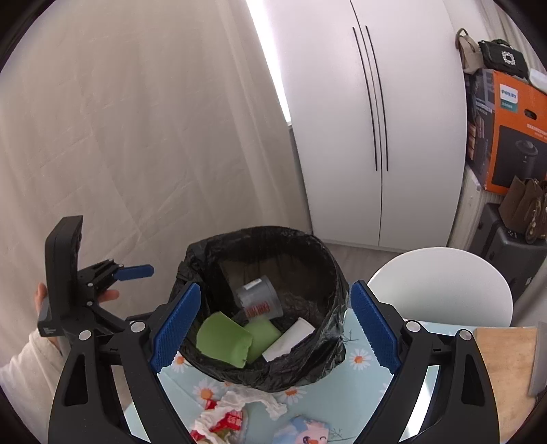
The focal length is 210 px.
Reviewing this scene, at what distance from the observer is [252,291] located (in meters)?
0.361

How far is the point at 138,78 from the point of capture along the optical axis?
0.398m

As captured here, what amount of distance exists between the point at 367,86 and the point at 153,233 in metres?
1.098

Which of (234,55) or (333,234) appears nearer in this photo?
(234,55)

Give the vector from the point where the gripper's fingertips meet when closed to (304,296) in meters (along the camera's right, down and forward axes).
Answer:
(0.059, 0.096, 0.255)

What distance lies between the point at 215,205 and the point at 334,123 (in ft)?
2.512

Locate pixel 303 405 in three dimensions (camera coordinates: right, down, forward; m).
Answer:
(0.051, 0.292, 0.250)

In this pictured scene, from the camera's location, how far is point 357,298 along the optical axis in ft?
0.334

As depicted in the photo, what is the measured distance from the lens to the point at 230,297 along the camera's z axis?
1.275 feet

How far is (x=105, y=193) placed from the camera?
407 millimetres

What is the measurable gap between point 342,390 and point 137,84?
0.853 metres

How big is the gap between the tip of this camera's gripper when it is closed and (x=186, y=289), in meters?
0.054

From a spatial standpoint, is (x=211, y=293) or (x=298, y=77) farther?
(x=298, y=77)

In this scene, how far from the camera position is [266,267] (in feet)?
1.286

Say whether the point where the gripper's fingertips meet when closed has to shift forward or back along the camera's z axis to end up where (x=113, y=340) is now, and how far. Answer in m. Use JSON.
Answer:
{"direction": "back", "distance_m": 0.072}

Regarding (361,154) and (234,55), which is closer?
(234,55)

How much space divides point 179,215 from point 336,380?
0.606 meters

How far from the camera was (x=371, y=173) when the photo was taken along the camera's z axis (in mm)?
1072

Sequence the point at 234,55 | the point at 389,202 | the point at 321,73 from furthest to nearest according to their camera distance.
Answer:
the point at 389,202, the point at 321,73, the point at 234,55

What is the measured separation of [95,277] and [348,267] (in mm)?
1407

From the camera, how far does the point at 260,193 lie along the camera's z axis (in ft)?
3.147

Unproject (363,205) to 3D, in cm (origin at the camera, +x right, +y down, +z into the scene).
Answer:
(56.6, -13.4, 123.0)

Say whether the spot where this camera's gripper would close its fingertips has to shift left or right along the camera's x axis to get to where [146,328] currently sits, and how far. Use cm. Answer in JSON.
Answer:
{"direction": "left", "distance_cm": 5.3}

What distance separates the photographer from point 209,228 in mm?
734

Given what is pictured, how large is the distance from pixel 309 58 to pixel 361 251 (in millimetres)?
1304

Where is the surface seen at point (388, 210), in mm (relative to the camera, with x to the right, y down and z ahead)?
(706, -104, 1149)

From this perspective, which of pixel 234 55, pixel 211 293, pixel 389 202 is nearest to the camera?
pixel 211 293
